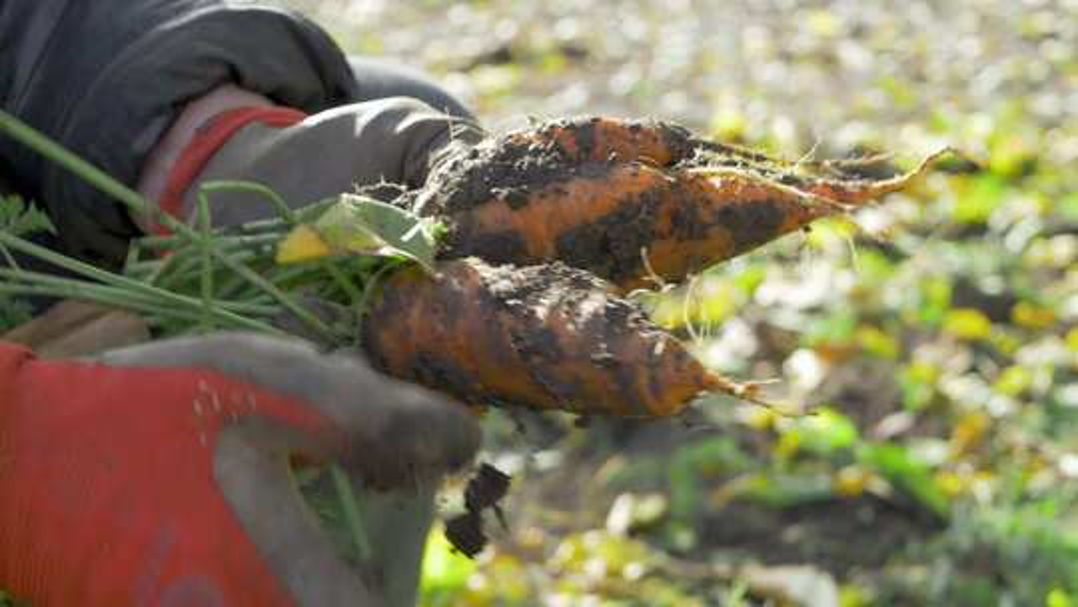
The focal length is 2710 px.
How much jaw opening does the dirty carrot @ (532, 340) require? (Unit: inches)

approx. 1.9 in

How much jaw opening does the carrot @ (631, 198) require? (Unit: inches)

approx. 2.3 in

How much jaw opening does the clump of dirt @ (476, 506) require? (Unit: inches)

approx. 0.6 in

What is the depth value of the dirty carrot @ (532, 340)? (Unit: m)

approx. 0.892 m

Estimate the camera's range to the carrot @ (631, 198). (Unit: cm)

approx. 94.7 cm

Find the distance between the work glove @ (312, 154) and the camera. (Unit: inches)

approx. 39.2 in

